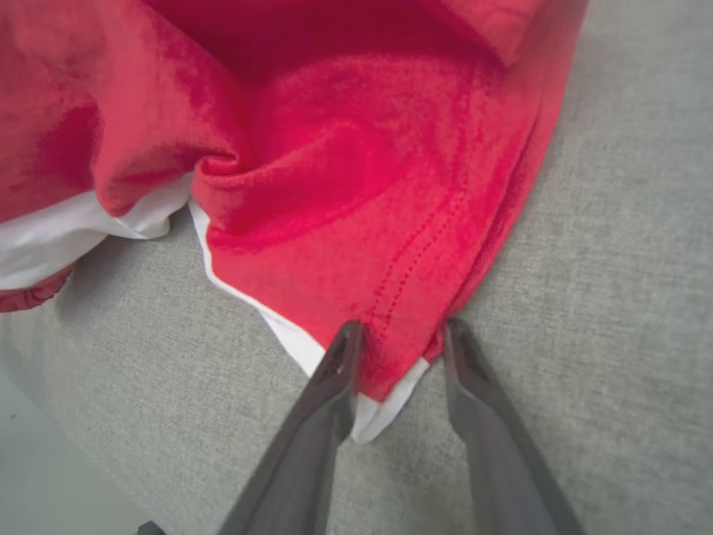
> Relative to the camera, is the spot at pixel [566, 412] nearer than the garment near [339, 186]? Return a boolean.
True
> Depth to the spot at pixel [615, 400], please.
Around 6.7 centimetres.
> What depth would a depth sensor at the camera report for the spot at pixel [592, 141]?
Around 8.6 centimetres.
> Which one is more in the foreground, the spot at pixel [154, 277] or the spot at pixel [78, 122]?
The spot at pixel [78, 122].
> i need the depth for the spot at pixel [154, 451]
Around 13.6 centimetres.
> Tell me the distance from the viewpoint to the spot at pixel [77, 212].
Around 15.7 centimetres.
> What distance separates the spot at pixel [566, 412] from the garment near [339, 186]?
Around 8.9 centimetres.
